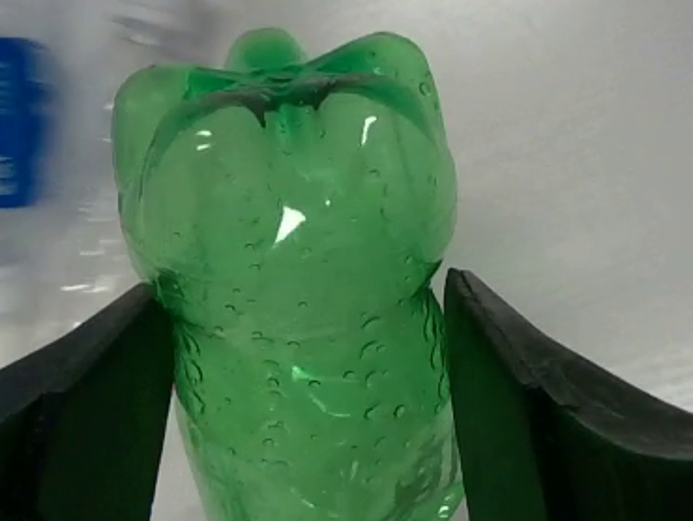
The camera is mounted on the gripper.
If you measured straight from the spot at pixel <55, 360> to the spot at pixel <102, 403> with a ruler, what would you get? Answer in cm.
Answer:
0.8 cm
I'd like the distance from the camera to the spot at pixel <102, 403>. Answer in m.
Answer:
0.098 m
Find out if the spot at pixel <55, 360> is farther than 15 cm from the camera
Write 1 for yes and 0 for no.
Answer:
0
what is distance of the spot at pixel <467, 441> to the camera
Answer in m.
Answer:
0.124 m
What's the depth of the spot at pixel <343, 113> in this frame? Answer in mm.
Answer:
120 mm
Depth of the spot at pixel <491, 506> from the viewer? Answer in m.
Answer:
0.107 m
